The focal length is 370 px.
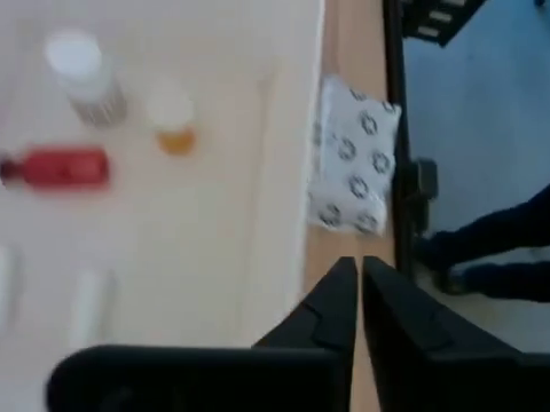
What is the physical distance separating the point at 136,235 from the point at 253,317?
5.76 inches

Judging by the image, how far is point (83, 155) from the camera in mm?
383

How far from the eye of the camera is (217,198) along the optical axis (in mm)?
418

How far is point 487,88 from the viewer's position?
1.544 metres

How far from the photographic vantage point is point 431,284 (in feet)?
4.213

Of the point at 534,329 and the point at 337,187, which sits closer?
the point at 337,187

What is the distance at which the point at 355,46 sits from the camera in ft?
1.689

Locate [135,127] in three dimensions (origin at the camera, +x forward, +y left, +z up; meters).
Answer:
(0.424, 0.151, 0.086)

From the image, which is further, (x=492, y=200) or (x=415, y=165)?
(x=492, y=200)

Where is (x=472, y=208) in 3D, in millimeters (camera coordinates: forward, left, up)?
(1376, -772, -11)

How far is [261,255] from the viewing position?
1.342 ft

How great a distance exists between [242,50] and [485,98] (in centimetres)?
148.3

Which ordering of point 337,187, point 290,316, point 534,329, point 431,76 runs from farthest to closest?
1. point 431,76
2. point 534,329
3. point 337,187
4. point 290,316

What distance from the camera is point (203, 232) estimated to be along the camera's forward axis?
0.405 m

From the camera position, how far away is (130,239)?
391mm

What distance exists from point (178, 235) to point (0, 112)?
0.710ft

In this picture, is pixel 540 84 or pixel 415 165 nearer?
pixel 415 165

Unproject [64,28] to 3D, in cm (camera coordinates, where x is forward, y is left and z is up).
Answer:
(42.4, 22.6, 19.2)

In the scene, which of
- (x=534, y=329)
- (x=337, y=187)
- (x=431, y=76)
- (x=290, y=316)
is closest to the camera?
(x=290, y=316)

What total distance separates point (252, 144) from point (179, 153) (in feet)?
0.273

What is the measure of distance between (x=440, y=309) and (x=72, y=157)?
15.48 inches

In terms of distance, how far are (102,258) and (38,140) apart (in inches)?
5.60

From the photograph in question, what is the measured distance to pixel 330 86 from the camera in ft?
1.445
